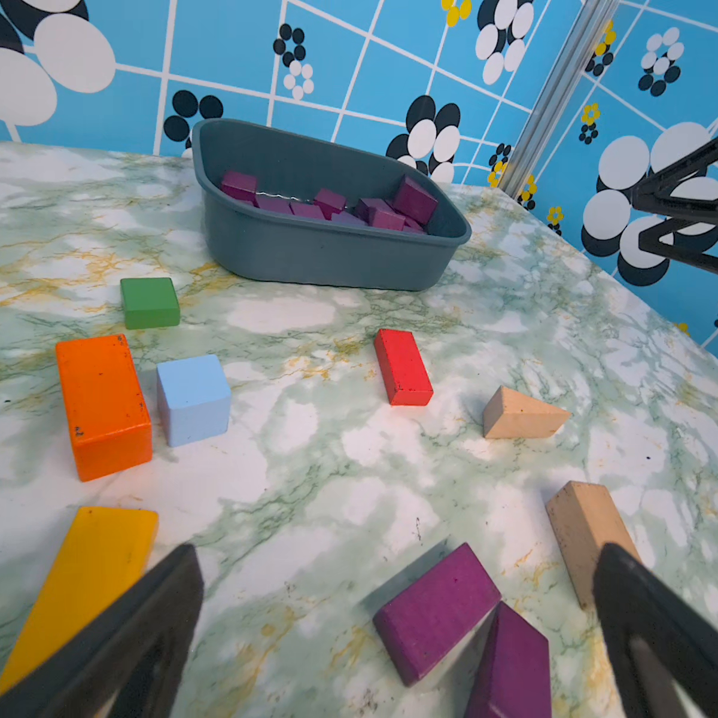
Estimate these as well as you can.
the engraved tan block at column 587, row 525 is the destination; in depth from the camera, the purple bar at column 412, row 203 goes closer
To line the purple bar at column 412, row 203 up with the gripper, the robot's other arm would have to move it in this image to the left.
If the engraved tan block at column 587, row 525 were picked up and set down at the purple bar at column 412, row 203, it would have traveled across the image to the left.
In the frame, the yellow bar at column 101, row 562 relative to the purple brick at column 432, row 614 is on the left.
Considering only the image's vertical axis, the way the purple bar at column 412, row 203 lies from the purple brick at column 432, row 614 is up.
